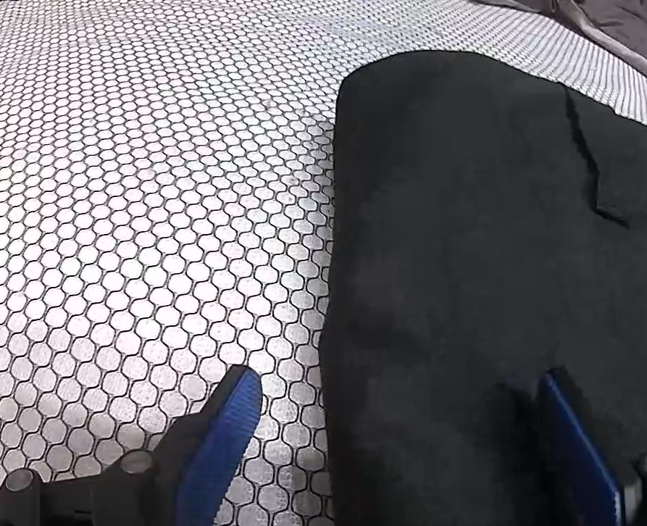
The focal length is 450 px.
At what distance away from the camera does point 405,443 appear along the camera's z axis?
0.398 ft

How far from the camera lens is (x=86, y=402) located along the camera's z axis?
150mm

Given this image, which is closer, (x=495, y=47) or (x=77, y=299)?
(x=77, y=299)

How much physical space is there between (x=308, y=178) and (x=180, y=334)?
4.38 inches

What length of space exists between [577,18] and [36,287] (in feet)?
2.377

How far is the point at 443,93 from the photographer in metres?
0.197

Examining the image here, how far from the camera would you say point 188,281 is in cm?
18.9

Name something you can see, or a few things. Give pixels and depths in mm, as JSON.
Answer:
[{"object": "black pants", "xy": [527, 248], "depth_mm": 162}, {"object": "honeycomb-patterned mattress", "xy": [85, 204], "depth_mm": 204}]

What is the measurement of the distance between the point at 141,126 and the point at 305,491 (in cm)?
21.9

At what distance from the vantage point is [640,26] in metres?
0.534

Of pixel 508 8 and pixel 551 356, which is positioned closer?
pixel 551 356

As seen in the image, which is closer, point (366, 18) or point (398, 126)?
point (398, 126)

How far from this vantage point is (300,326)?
18.5 centimetres

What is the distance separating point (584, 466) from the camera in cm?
7.9

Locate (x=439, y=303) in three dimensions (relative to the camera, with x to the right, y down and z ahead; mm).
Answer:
(39, 14, 148)

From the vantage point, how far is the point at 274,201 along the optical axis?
0.227 m

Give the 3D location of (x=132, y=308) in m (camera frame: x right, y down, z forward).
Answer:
(-0.081, 0.019, 0.177)

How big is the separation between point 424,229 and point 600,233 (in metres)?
0.082
